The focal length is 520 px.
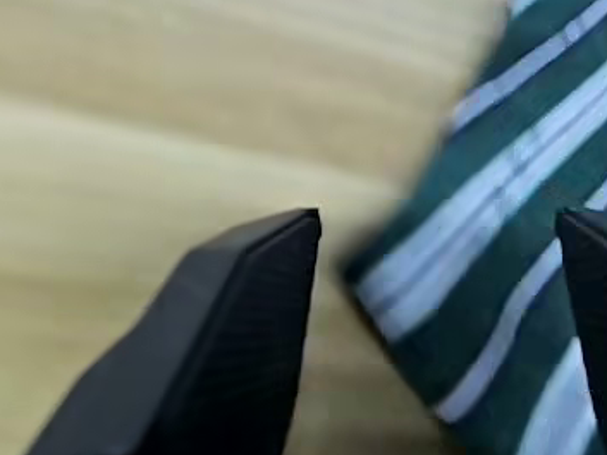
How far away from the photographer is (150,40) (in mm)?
133

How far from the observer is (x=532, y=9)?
0.143m

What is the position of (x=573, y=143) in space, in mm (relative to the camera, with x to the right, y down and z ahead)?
(73, -23, 130)

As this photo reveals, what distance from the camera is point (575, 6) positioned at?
0.139 metres

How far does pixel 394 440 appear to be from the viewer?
10.1 cm

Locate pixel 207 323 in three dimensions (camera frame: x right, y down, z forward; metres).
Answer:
(-0.011, 0.011, 0.063)

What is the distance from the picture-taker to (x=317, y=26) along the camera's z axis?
14.1 cm

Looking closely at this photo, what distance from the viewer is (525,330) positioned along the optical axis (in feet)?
0.347

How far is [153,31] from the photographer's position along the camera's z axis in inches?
5.27

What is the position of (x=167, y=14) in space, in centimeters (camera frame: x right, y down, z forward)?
(-3.4, -5.4, 13.7)

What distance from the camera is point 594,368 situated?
0.249 ft

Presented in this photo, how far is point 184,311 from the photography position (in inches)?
2.58
